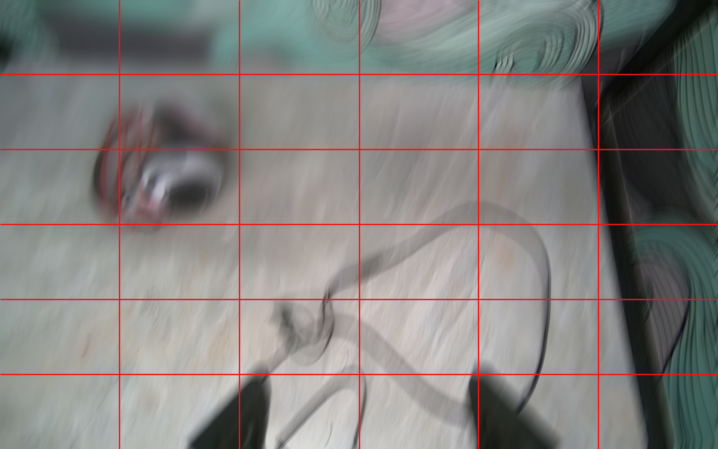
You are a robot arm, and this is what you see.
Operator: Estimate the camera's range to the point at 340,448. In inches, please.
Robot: Close to 12.8 in.
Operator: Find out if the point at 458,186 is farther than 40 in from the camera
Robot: nope
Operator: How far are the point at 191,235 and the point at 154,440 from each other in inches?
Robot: About 9.8 in.
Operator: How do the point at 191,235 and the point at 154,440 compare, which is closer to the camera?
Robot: the point at 154,440
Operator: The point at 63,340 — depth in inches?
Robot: Around 15.5 in.
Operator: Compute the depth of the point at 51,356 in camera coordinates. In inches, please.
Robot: About 15.3 in.
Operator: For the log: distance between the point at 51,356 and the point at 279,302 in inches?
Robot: Just about 12.4 in.
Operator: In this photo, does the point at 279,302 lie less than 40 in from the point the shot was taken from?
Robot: yep
